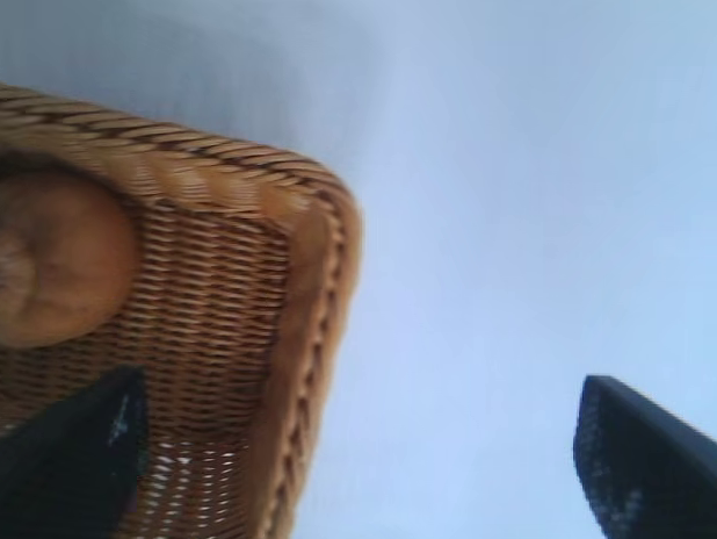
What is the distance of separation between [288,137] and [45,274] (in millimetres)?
138

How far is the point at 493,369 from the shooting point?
1.125 feet

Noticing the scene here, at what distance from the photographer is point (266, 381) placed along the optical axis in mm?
329

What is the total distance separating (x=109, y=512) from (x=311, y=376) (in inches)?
5.57

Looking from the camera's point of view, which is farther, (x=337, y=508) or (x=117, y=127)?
(x=337, y=508)

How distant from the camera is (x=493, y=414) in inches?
13.56

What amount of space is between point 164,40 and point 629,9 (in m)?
0.259

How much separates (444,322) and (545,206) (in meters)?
0.088

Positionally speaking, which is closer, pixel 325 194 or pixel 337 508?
pixel 325 194

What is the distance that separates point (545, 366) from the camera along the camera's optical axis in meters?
0.345

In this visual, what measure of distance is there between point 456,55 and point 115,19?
0.607 feet

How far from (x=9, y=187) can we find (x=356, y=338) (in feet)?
0.608

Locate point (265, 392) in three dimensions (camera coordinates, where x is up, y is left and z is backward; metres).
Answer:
(-0.067, 0.051, -0.326)

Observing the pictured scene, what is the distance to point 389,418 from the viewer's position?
34.0 centimetres

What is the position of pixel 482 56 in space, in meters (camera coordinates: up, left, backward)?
(0.119, -0.069, -0.332)

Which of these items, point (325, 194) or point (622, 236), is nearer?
point (325, 194)

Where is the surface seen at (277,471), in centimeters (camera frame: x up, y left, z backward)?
(-8.4, 3.4, -25.1)

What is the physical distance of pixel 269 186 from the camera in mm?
246

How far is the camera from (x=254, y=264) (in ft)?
1.064

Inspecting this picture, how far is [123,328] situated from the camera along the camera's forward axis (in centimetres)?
32.4

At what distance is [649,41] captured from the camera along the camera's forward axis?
0.338m
